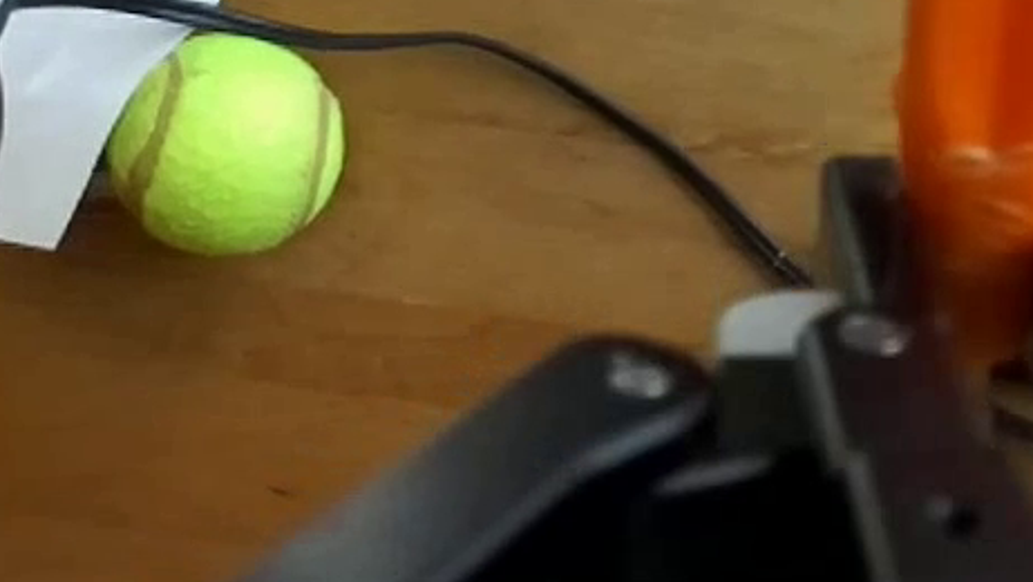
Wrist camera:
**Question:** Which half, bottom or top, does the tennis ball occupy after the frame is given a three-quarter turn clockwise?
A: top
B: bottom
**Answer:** B: bottom

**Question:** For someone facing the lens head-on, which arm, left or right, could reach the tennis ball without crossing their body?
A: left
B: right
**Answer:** B: right

